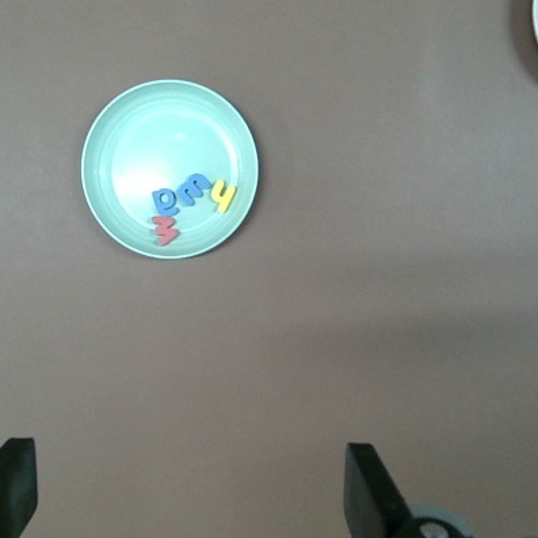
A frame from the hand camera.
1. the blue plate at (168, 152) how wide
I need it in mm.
199 millimetres
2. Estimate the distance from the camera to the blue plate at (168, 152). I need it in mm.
608 millimetres
